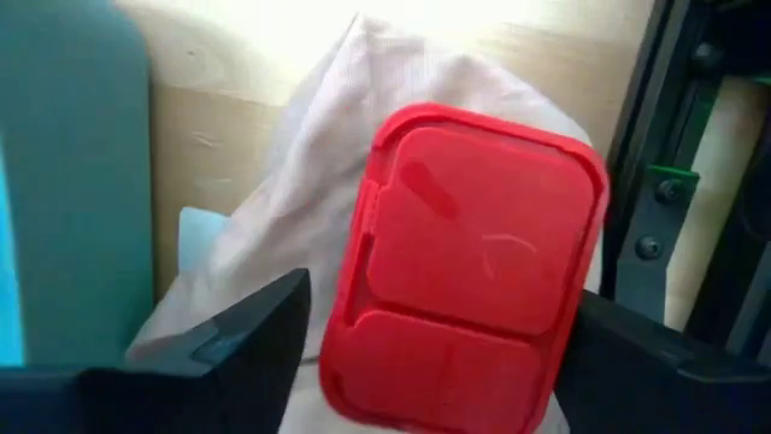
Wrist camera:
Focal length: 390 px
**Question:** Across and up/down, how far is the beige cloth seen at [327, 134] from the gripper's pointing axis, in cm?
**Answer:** 3.3 cm to the left, 3.3 cm up

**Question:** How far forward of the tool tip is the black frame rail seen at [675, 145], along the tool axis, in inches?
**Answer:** approx. 1.7 in

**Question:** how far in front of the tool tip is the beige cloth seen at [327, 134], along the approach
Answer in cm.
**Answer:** approx. 5.6 cm

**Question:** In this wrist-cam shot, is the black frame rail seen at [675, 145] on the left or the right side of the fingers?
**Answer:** right

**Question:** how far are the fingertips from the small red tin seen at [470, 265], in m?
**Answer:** approx. 0.033 m

